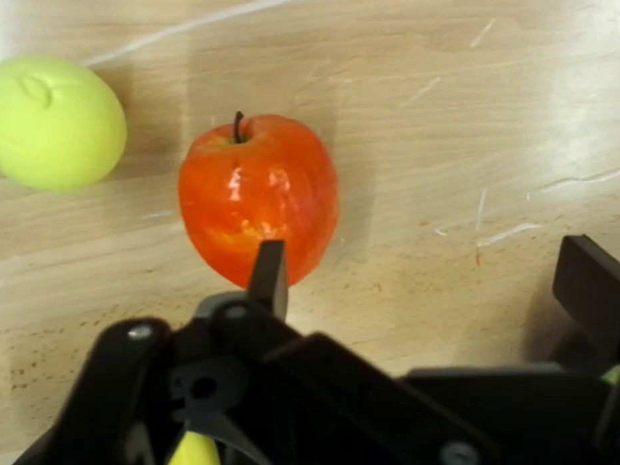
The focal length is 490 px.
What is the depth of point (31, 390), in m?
0.30
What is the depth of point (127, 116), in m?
0.26
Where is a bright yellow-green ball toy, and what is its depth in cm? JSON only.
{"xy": [47, 109], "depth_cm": 20.0}
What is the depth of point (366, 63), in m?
0.26
